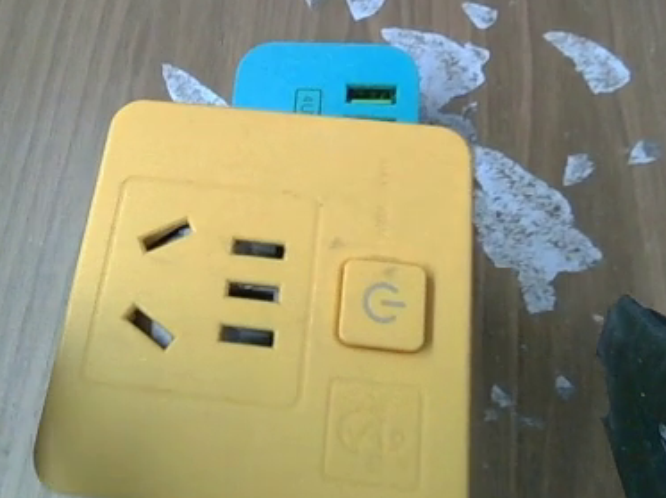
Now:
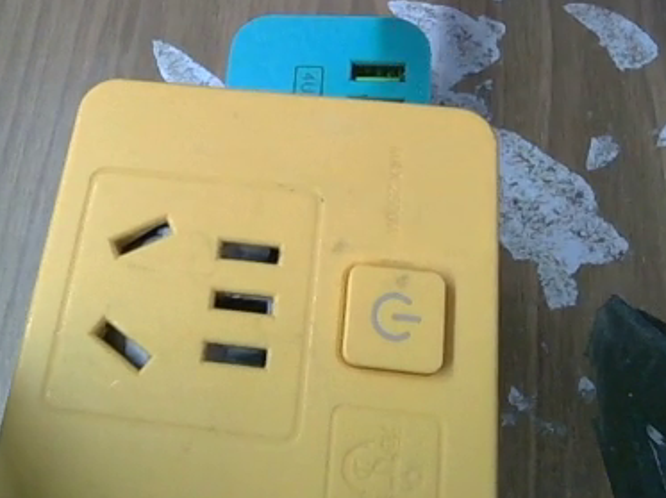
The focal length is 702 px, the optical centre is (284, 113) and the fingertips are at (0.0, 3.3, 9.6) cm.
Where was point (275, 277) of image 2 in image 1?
[281, 270]
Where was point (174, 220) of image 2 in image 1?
[193, 221]
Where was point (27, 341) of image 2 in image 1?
[68, 325]
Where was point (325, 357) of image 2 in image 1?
[324, 338]
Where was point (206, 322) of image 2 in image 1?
[221, 308]
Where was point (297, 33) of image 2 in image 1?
[297, 58]
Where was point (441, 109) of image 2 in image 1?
[428, 128]
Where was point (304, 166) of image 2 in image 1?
[305, 176]
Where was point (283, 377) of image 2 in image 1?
[287, 354]
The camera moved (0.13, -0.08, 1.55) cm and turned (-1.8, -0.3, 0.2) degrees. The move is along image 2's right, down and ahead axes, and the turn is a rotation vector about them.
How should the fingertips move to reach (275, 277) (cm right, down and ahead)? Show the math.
Same point in image 1: (281, 270)
Lens distortion: small
With the camera's turn undone = (281, 270) rotated by (1.8, 0.3, -0.2) degrees = (285, 247)
Shift in y = 247 - 277 = -30 px
Pixels from centre = 247 - 113 = 134 px
Depth = (focal length * move down - pixels from centre * move ahead) / shift = (702 * (-0.08) - 134 * 1.55) / (-30) = (-56.16 - 207.7) / (-30) = -263.86 / (-30) = 8.8 cm
Right of the camera = (x - centre x) * depth / focal length = (275 - 284) * 8.8 / 702 = -0.1 cm
Down from the camera = (y - centre y) * depth / focal length = (277 - 113) * 8.8 / 702 = 2.1 cm
Offset = (right, down, depth) - fingertips = (-0.1, 2.1, 8.8) - (0.0, 3.3, 9.6) = (-0.1, -1.2, -0.8) cm
Between the fingers? maybe
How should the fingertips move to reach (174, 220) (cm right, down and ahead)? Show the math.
Same point in image 1: (193, 221)
Lens distortion: small
With the camera's turn undone = (193, 221) rotated by (1.8, 0.3, -0.2) degrees = (197, 199)
Shift in x = 197 - 174 = 23 px
Pixels from centre = 197 - 284 = -87 px
Depth = (focal length * move right - pixels from centre * move ahead) / shift = (702 * 0.13 - (-87) * 1.55) / 23 = (91.26 - (-134.85)) / 23 = 226.11 / 23 = 9.8 cm
Right of the camera = (x - centre x) * depth / focal length = (174 - 284) * 9.8 / 702 = -1.5 cm
Down from the camera = (y - centre y) * depth / focal length = (220 - 113) * 9.8 / 702 = 1.5 cm
Offset = (right, down, depth) - fingertips = (-1.5, 1.5, 9.8) - (0.0, 3.3, 9.6) = (-1.5, -1.8, 0.2) cm
Between the fingers? maybe
